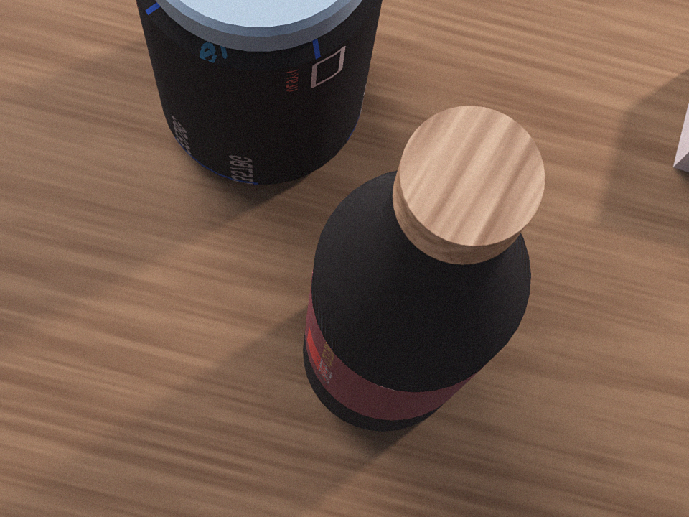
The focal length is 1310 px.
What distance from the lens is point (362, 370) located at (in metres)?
0.364

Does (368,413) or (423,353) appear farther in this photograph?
(368,413)

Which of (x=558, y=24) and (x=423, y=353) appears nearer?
(x=423, y=353)

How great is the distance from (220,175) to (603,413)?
17.1 cm

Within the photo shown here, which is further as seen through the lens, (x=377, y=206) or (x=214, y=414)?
(x=214, y=414)

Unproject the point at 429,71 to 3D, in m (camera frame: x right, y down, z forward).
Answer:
(0.034, -0.074, 0.520)

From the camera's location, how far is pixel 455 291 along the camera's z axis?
1.011 feet

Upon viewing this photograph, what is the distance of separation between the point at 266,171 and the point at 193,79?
0.083 m

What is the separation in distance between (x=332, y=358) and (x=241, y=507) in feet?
0.381

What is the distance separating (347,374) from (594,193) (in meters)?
0.169

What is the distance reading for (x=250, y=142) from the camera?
450mm

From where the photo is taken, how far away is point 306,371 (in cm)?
48.8

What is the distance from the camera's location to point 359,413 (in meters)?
0.448

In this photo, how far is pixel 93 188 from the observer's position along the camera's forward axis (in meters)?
0.502

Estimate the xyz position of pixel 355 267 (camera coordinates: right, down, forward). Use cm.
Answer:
(0.3, 0.2, 33.2)

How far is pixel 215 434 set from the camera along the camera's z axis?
48.4 centimetres

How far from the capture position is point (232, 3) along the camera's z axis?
1.204ft

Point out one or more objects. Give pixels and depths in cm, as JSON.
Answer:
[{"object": "bottle", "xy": [423, 271], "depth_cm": 29.6}]
